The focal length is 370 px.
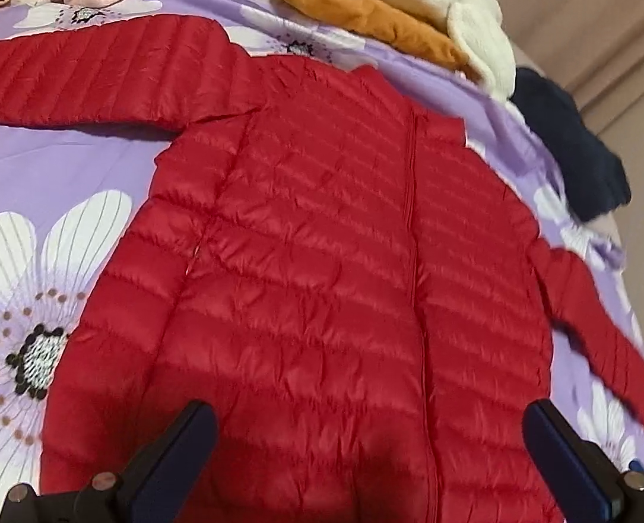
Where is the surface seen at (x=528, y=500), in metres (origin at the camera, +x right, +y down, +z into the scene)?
(0.162, 0.192, 0.211)

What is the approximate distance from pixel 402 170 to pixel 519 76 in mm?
444

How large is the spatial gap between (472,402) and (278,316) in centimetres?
15.5

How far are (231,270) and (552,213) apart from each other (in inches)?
23.28

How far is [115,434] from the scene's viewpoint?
153 millimetres

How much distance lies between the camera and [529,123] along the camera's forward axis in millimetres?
573

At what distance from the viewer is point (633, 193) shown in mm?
1012

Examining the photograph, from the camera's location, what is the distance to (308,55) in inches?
19.59

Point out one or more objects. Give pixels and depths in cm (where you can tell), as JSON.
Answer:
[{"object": "red quilted puffer jacket", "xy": [326, 291], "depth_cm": 24.6}, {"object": "navy garment", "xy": [576, 148], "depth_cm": 54.1}, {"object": "purple flowered bedsheet", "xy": [5, 161]}, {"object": "orange garment", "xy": [376, 21], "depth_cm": 46.2}]

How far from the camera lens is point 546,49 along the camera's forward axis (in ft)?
3.409

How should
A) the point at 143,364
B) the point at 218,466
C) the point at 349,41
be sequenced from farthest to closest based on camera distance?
1. the point at 349,41
2. the point at 143,364
3. the point at 218,466

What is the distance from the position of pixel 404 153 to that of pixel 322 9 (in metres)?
0.267

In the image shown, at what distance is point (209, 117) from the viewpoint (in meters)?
0.298

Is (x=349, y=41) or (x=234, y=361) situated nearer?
(x=234, y=361)

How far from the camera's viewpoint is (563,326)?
1.288ft

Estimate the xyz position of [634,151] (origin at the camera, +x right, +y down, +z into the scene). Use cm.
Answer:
(126.0, -51.3, 104.7)

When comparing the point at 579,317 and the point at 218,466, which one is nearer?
the point at 218,466

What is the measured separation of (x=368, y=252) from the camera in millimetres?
281
